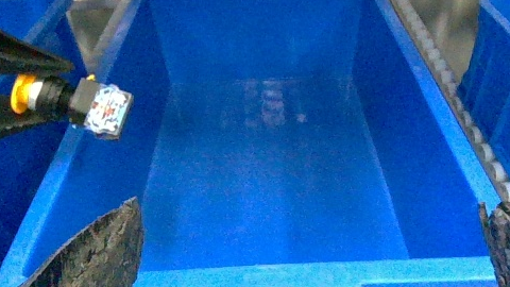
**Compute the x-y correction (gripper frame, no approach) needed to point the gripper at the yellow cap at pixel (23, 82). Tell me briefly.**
It's 16.3cm left and 3.8cm down.

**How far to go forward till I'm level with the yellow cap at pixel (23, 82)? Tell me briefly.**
Estimated 16.0cm.

